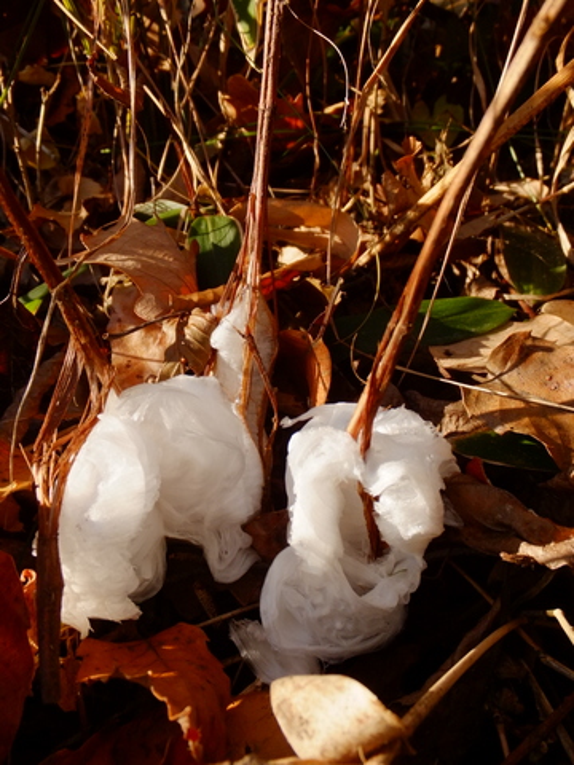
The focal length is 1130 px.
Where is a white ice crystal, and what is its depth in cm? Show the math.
Pixel: (338, 544)
Opposite edges: (268, 681), (405, 410)
Apparent size = sqrt((405 - 268)^2 + (681 - 410)^2) = 304 px
Actual size: about 8.8 cm
Distance from the camera = focal length * actual size / apparent size = 1130 * 8.8 / 304 = 32.7 cm
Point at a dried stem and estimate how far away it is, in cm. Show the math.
Pixel: (453, 678)
Opposite edges: (404, 725), (522, 617)
Apparent size = sqrt((522 - 404)^2 + (725 - 617)^2) = 160 px
Actual size: about 4.1 cm
Distance from the camera = focal length * actual size / apparent size = 1130 * 4.1 / 160 = 29.0 cm
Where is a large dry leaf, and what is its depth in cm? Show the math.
Pixel: (332, 717)
Opposite edges: (271, 700), (402, 737)
Apparent size = sqrt((402 - 271)^2 + (737 - 700)^2) = 136 px
Actual size: about 3.4 cm
Distance from the camera = focal length * actual size / apparent size = 1130 * 3.4 / 136 = 28.2 cm
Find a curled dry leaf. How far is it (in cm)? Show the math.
Pixel: (310, 227)
Opposite edges: (235, 207), (359, 241)
Apparent size = sqrt((359 - 235)^2 + (241 - 207)^2) = 129 px
Actual size: about 4.7 cm
Distance from the camera = focal length * actual size / apparent size = 1130 * 4.7 / 129 = 41.2 cm
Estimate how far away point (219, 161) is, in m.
0.476
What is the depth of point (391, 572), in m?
0.329
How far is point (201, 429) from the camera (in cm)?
34.0
